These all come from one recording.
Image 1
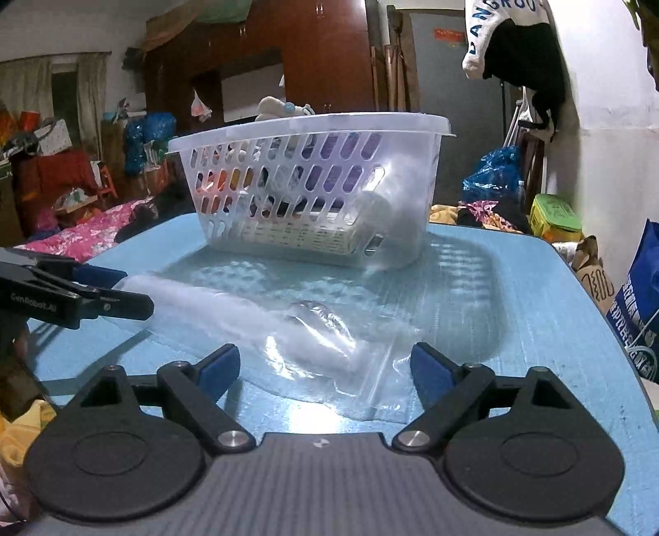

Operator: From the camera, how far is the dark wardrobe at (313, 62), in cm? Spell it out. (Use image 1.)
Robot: two hundred eleven centimetres
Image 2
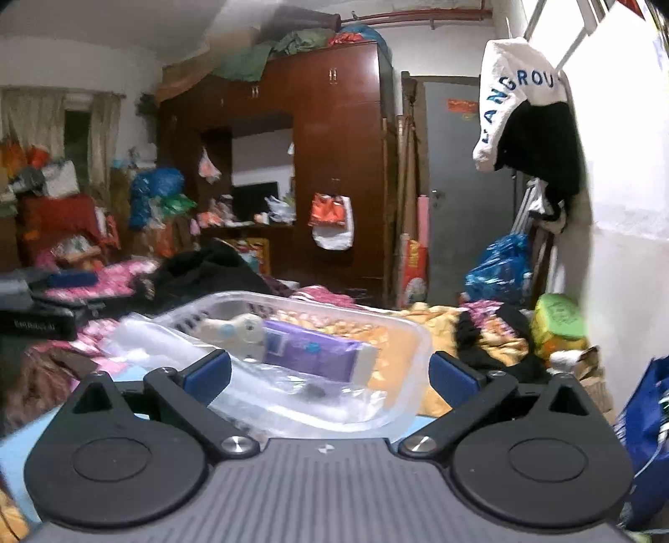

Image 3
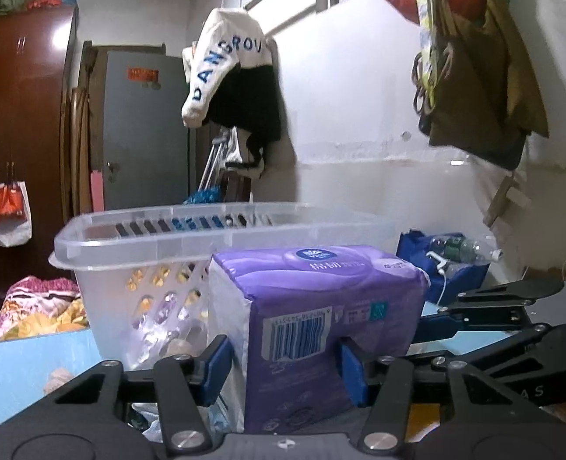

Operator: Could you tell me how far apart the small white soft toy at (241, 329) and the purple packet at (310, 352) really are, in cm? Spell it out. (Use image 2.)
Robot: seven centimetres
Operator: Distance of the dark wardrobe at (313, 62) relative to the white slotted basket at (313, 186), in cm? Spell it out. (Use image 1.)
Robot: two hundred fifty-four centimetres
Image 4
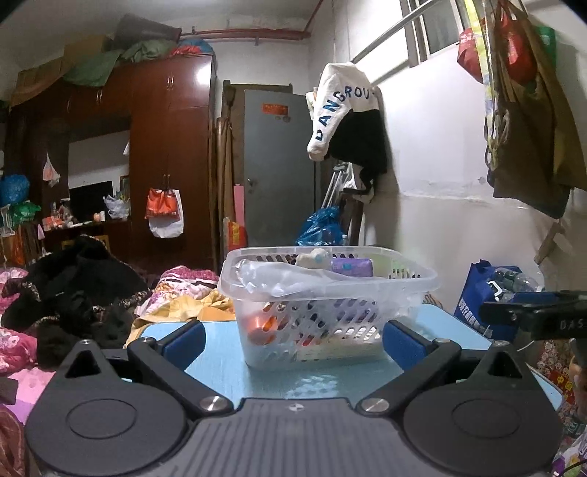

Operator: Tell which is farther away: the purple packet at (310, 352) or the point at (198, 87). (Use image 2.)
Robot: the point at (198, 87)
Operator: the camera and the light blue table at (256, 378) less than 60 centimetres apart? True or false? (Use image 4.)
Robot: true
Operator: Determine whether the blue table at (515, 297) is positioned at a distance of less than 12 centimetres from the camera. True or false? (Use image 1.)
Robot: false
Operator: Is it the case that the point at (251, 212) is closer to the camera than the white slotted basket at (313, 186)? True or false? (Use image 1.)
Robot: false
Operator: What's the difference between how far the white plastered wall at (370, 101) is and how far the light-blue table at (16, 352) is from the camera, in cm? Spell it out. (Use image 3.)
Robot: eighty centimetres
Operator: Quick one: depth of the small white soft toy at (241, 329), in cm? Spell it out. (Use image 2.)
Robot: twenty-eight centimetres
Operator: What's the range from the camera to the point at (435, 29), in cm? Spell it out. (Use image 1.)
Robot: one hundred eighty-eight centimetres
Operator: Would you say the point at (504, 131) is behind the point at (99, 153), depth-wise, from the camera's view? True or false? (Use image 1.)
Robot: false
